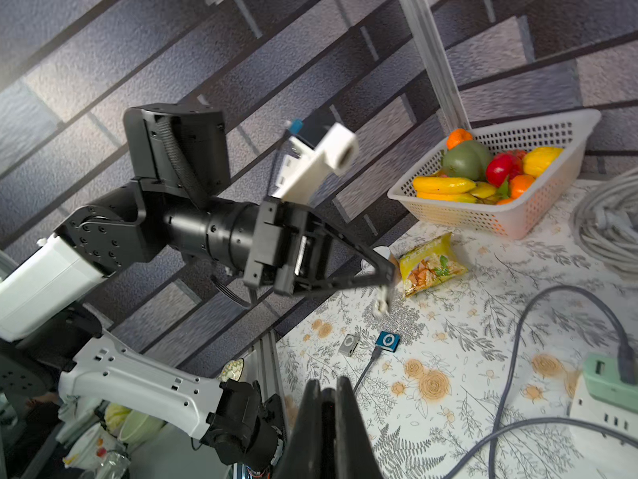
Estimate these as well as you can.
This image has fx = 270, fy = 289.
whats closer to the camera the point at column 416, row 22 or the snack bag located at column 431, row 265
The snack bag located at column 431, row 265
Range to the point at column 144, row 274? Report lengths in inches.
About 24.8 inches
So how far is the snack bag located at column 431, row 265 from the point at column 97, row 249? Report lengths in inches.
About 19.7 inches
